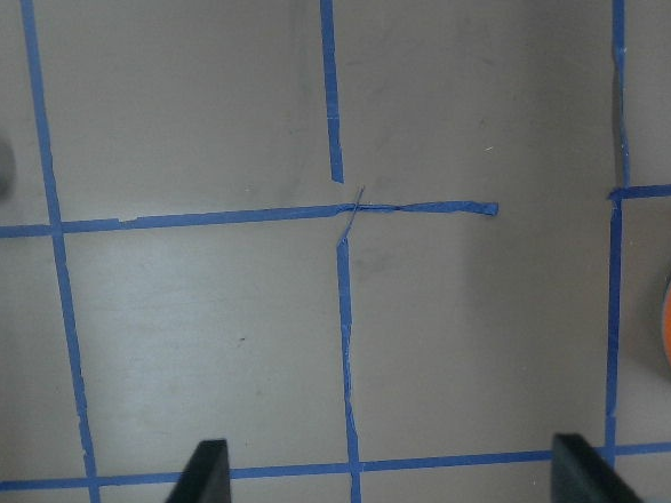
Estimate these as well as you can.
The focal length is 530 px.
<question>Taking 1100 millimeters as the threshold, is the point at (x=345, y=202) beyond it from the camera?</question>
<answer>no</answer>
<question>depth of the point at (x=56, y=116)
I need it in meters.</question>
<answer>Approximately 0.442 meters.</answer>
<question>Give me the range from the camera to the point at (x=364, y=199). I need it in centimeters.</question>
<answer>It's about 44.8 centimeters away.</answer>
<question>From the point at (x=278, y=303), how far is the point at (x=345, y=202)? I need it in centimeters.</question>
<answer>approx 10.5 centimeters</answer>
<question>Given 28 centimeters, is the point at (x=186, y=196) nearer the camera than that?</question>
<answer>no</answer>
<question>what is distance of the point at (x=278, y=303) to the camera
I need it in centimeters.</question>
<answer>Its depth is about 46.3 centimeters.</answer>
